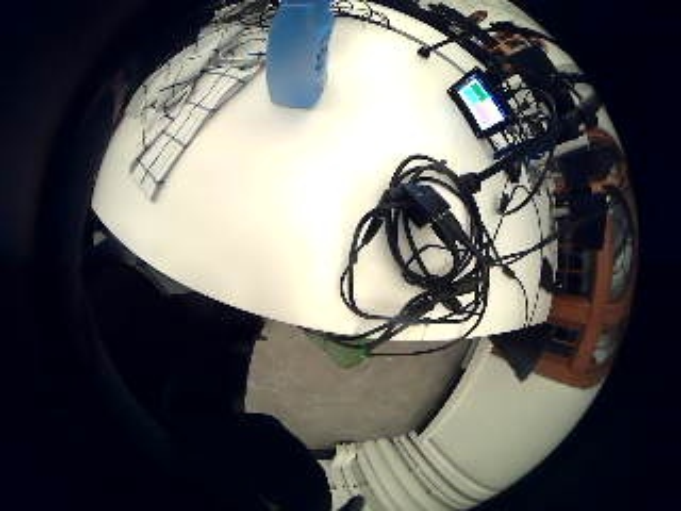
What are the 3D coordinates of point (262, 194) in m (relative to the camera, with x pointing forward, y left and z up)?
(0.144, 0.082, 0.051)

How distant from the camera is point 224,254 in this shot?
0.138 meters

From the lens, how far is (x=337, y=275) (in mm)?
156

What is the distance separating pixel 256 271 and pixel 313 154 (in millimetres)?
136

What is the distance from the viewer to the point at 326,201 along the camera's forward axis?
0.513 feet

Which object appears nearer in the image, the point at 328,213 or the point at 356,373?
the point at 328,213

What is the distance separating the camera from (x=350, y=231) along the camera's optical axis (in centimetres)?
16.1

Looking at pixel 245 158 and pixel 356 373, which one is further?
pixel 356 373

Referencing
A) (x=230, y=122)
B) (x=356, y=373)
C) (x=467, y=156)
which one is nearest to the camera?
(x=230, y=122)

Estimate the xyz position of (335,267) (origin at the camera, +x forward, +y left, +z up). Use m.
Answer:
(0.156, 0.010, -0.021)

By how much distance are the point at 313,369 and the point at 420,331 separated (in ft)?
3.858

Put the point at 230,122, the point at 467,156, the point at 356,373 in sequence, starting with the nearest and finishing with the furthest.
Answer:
the point at 230,122 → the point at 467,156 → the point at 356,373

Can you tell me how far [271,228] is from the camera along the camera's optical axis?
0.487ft

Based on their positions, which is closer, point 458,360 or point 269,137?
point 269,137

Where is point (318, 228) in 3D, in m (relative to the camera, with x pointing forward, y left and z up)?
(0.156, 0.027, 0.017)

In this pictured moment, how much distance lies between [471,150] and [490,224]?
0.143 m

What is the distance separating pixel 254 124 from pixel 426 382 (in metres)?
1.892

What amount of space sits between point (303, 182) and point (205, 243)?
124 millimetres

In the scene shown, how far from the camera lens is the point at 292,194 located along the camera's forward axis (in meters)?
0.150

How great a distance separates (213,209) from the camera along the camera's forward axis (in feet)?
0.439

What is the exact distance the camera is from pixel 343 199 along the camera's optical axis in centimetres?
16.0

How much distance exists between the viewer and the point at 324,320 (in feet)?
0.497

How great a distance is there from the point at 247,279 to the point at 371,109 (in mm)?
263
